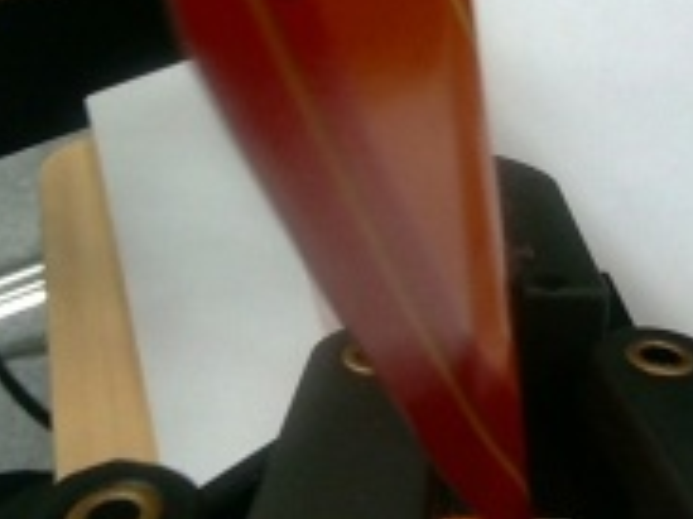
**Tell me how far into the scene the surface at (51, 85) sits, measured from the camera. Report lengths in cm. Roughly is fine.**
143 cm

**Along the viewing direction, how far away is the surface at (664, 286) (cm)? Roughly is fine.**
33 cm

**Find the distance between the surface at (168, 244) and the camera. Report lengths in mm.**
424 mm

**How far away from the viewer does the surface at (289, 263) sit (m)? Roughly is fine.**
0.39 m

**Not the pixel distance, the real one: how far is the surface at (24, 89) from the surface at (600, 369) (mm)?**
1491 mm

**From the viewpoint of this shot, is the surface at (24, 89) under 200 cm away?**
Yes

